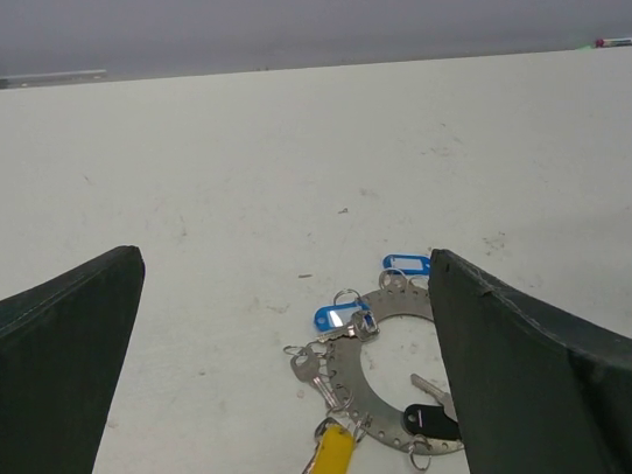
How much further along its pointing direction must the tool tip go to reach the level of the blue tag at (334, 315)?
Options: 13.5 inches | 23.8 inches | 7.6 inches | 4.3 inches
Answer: 4.3 inches
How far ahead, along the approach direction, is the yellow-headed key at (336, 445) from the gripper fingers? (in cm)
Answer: 0.8 centimeters
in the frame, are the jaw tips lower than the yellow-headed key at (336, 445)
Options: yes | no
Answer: no
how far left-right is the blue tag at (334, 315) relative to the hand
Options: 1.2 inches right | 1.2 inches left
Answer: 1.2 inches right
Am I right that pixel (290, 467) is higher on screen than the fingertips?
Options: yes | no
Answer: no
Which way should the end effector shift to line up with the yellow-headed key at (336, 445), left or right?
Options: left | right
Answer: right
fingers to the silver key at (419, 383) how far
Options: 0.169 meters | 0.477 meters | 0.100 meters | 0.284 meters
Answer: 0.284 meters
